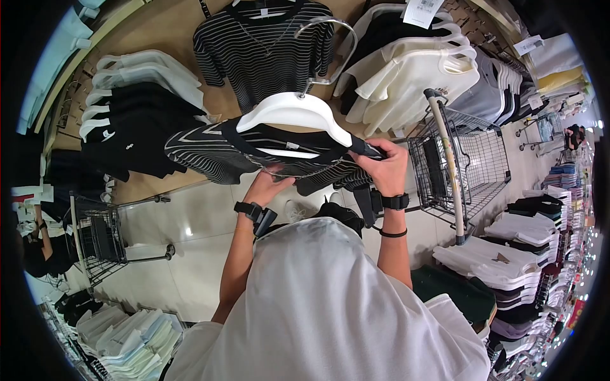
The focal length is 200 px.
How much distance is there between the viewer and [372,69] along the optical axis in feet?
1.947

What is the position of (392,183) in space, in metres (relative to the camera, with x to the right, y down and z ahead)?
(0.133, -0.004, 0.299)

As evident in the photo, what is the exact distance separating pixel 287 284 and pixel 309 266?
0.158ft

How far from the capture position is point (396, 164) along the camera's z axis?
290 millimetres

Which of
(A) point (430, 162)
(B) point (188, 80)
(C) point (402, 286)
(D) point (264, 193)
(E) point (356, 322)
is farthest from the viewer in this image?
(A) point (430, 162)

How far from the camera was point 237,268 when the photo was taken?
339 mm

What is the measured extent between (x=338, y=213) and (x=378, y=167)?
0.314 m

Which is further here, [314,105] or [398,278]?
[398,278]

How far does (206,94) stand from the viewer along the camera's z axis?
822 millimetres

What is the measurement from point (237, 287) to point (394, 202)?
0.321 meters

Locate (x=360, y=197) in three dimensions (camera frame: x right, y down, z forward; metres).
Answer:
(0.086, 0.019, 0.326)

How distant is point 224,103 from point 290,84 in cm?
38.3

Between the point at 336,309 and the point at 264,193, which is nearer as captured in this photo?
the point at 336,309

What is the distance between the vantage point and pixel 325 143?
1.023ft

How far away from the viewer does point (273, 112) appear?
20.6cm

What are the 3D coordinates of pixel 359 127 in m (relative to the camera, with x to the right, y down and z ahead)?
(0.367, -0.437, 1.390)

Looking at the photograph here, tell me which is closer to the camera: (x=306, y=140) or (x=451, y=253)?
(x=306, y=140)

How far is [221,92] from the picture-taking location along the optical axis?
2.831 ft

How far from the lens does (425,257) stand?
1.431 meters

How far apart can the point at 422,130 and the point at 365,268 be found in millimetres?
813

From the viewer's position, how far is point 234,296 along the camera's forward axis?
0.975 ft

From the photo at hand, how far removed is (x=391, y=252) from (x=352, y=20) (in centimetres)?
82.2

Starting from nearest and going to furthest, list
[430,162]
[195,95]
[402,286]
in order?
[402,286] < [195,95] < [430,162]
